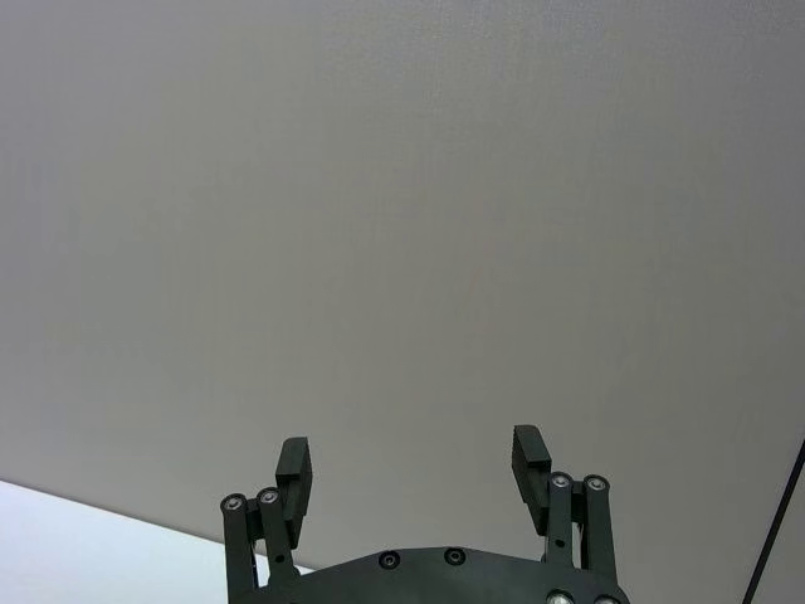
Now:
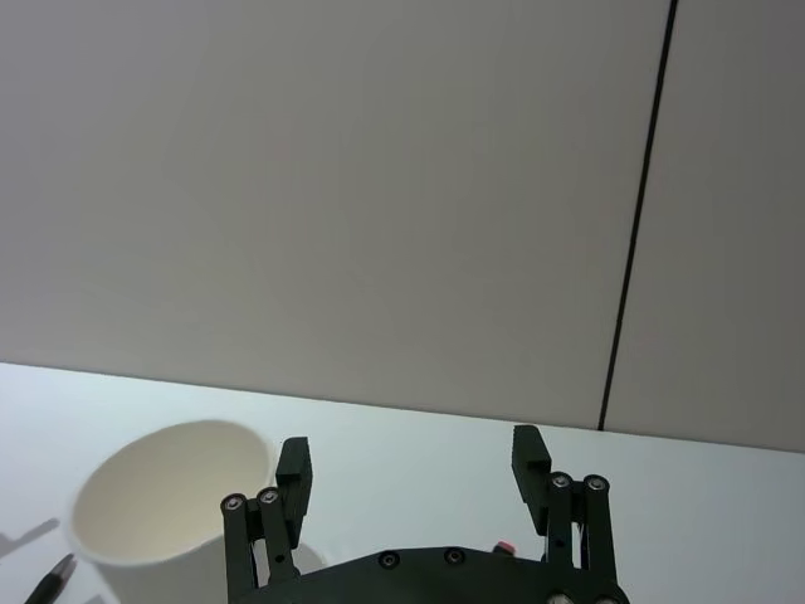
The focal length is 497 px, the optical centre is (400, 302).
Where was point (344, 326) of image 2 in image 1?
[406, 495]
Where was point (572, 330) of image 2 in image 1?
[702, 552]
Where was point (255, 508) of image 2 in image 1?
on the gripper
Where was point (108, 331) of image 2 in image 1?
[99, 445]
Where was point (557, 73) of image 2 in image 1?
[752, 258]
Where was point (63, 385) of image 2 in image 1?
[21, 507]
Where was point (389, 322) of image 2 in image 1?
[466, 501]
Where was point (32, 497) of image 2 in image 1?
out of view
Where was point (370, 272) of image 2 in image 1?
[458, 439]
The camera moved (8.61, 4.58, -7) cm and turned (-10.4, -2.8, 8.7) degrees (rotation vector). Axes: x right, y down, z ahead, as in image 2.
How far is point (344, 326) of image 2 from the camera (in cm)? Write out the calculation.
Match in image 1: (406, 495)
Lens distortion: small
Without the rotation = (406, 495) rotated by (10.4, 2.8, -8.7) degrees = (451, 393)
Parallax in x = 451 - 344 = 107 px
Pixels from centre = 451 - 400 = 51 px
Depth = (focal length × move right - pixels from centre × move ahead) / parallax = (497 × 8.61 - 51 × (-7)) / 107 = (4279.17 - (-357)) / 107 = 4636.17 / 107 = 43.3 cm
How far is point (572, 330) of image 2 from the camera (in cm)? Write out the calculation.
Match in image 1: (702, 552)
Lens distortion: small
Without the rotation = (702, 552) rotated by (10.4, 2.8, -8.7) degrees = (743, 406)
Parallax in x = 743 - 572 = 171 px
Pixels from centre = 743 - 400 = 343 px
Depth = (focal length × move right - pixels from centre × move ahead) / parallax = (497 × 8.61 - 343 × (-7)) / 171 = (4279.17 - (-2401)) / 171 = 6680.17 / 171 = 39.1 cm
